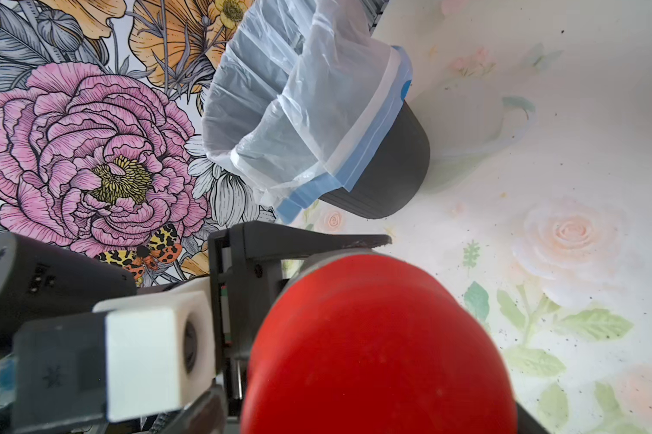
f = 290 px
### Give the sideways, vertical and forward/back distances from the fingertips to the plastic bag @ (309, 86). Answer in a sentence.
Reaching the plastic bag means the fingers travel 4.0 cm left, 8.0 cm up and 21.7 cm forward.

